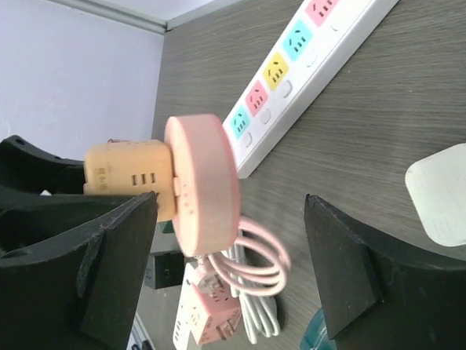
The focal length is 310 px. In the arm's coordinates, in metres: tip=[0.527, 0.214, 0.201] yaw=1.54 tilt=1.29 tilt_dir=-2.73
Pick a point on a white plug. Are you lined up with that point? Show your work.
White plug: pixel (445, 183)
Going straight down, the gripper lands at: (409, 207)
Offset right in the picture ≈ 0.035 m
Offset up in the picture ≈ 0.016 m
Picture right, in the arm's axes = (cos(yaw), sin(yaw)) = (cos(1.54), sin(1.54)) = (0.031, 1.000)
Picture up, in the arm's axes = (-sin(yaw), cos(yaw)) = (-1.000, 0.031)
Move = offset right × picture right + offset up × picture up = 0.035 × (0.031, 1.000) + 0.016 × (-1.000, 0.031) = (-0.015, 0.035) m
Target = tip + move = (0.527, 0.214) + (-0.015, 0.035) = (0.512, 0.249) m
Distance to move = √((-0.015)² + 0.035²) = 0.038 m
Lined up (within 0.02 m)? 0.038 ≥ 0.02, so no
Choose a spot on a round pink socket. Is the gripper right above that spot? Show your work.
Round pink socket: pixel (205, 220)
Going straight down, the gripper lands at: (409, 207)
Offset right in the picture ≈ -0.032 m
Offset up in the picture ≈ -0.011 m
Picture right, in the arm's axes = (cos(yaw), sin(yaw)) = (cos(1.54), sin(1.54)) = (0.031, 1.000)
Picture up, in the arm's axes = (-sin(yaw), cos(yaw)) = (-1.000, 0.031)
Move = offset right × picture right + offset up × picture up = -0.032 × (0.031, 1.000) + (-0.011) × (-1.000, 0.031) = (0.010, -0.032) m
Target = tip + move = (0.527, 0.214) + (0.010, -0.032) = (0.537, 0.182) m
Distance to move = √(0.010² + (-0.032)²) = 0.034 m
Lined up (within 0.02 m)? 0.034 ≥ 0.02, so no
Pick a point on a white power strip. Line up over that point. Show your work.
White power strip: pixel (345, 5)
Going straight down, the gripper lands at: (409, 207)
Offset right in the picture ≈ -0.021 m
Offset up in the picture ≈ 0.181 m
Picture right, in the arm's axes = (cos(yaw), sin(yaw)) = (cos(1.54), sin(1.54)) = (0.031, 1.000)
Picture up, in the arm's axes = (-sin(yaw), cos(yaw)) = (-1.000, 0.031)
Move = offset right × picture right + offset up × picture up = -0.021 × (0.031, 1.000) + 0.181 × (-1.000, 0.031) = (-0.182, -0.015) m
Target = tip + move = (0.527, 0.214) + (-0.182, -0.015) = (0.345, 0.199) m
Distance to move = √((-0.182)² + (-0.015)²) = 0.183 m
Lined up before moving (within 0.02 m)? 0.183 ≥ 0.02, so no
